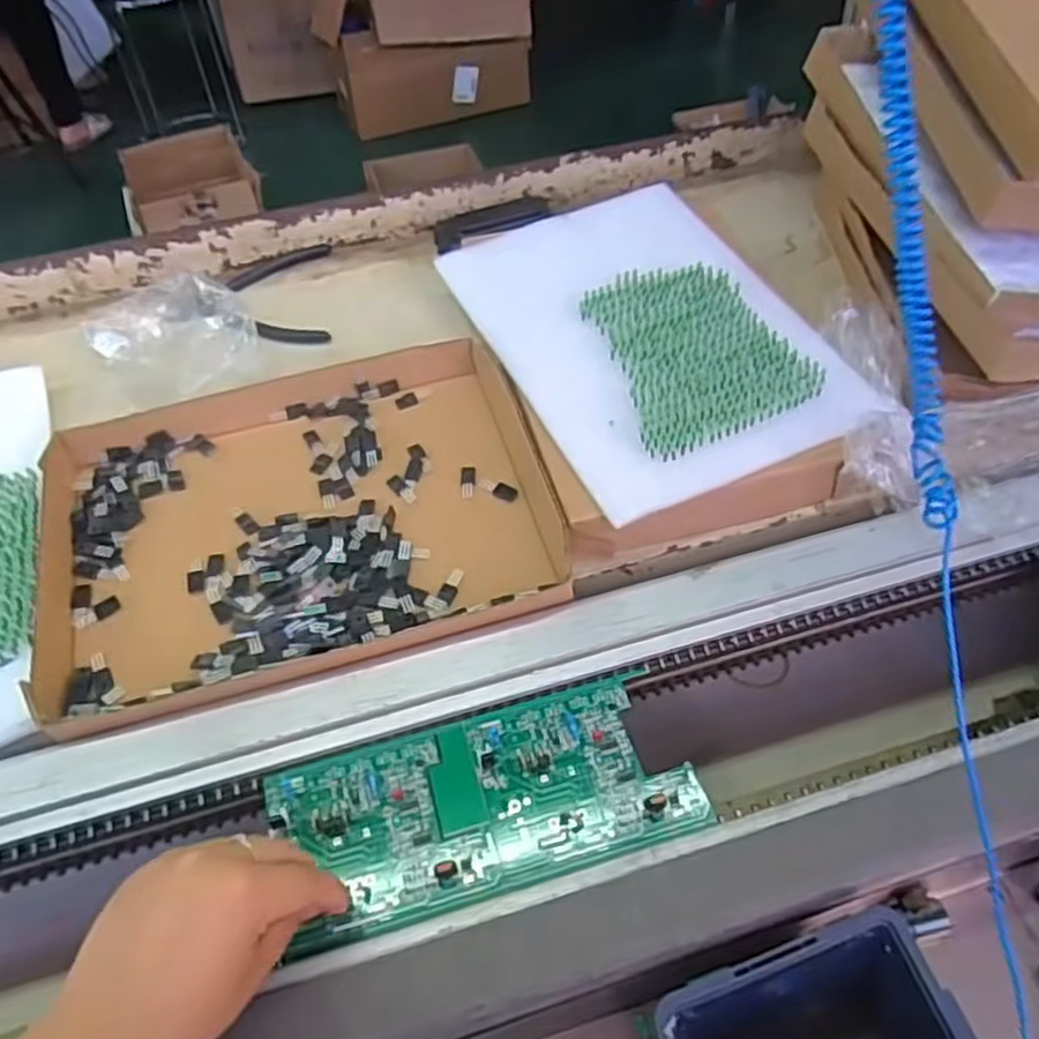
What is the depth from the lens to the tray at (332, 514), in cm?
54.4
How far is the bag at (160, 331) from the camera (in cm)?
63.6
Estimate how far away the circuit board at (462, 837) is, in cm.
43.3
